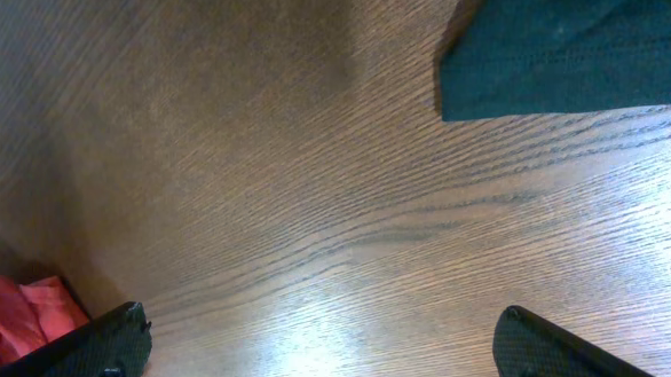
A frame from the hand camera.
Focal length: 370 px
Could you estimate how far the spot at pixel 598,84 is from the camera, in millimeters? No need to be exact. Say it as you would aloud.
one hundred forty-one millimetres

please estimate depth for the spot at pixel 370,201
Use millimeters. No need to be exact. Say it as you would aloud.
one hundred ninety-five millimetres

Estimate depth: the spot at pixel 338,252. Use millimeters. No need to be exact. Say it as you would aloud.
two hundred seventeen millimetres

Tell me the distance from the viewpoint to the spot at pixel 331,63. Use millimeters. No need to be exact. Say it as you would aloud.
one hundred seventy millimetres

